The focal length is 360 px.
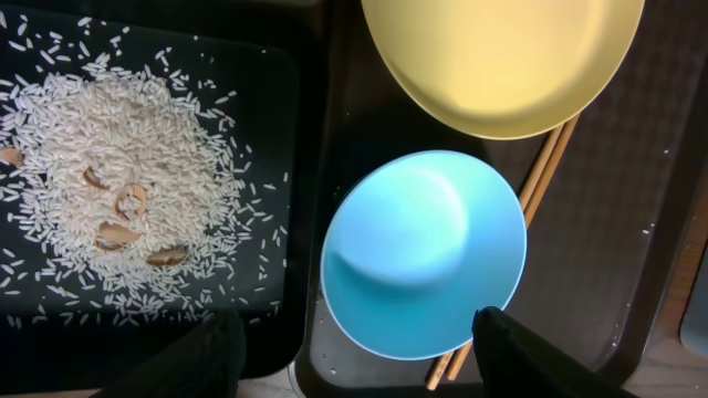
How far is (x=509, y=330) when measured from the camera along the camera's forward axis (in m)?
0.075

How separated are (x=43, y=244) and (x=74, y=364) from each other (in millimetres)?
65

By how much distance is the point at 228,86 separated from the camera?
0.641 ft

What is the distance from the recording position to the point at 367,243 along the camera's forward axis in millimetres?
233

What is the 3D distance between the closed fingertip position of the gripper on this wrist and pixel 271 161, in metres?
0.136

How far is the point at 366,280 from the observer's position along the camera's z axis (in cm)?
23.8

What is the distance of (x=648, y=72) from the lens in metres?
0.258

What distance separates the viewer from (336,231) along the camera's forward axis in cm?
22.4

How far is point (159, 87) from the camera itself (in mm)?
186

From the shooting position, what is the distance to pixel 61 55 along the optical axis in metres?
0.174

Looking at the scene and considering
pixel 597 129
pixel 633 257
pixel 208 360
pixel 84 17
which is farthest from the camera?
pixel 633 257

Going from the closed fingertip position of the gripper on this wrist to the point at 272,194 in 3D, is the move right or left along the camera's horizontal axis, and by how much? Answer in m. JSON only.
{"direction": "left", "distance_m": 0.049}

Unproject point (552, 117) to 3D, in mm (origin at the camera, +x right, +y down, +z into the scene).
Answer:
(125, -53, 228)

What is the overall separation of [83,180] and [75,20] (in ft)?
0.257

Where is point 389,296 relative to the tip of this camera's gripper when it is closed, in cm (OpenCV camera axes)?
(2.3, 3.1, 14.5)

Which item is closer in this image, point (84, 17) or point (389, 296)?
point (84, 17)

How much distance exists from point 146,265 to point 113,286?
0.023 m

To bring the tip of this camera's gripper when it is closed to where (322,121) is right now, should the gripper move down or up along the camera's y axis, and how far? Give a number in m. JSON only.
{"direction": "up", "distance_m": 0.079}

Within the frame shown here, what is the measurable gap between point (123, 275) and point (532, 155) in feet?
0.885

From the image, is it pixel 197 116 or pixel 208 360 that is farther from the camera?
pixel 197 116

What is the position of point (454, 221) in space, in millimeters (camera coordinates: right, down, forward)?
(65, 15, 242)

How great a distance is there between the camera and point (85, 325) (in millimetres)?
203

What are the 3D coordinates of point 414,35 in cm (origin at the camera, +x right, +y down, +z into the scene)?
(3.4, -9.7, 21.1)

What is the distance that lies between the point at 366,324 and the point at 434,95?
0.475 feet

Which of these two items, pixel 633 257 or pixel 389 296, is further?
pixel 633 257

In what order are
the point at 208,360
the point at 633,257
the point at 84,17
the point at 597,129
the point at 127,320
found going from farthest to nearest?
the point at 633,257, the point at 597,129, the point at 127,320, the point at 84,17, the point at 208,360

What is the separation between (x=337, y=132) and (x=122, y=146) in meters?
0.115
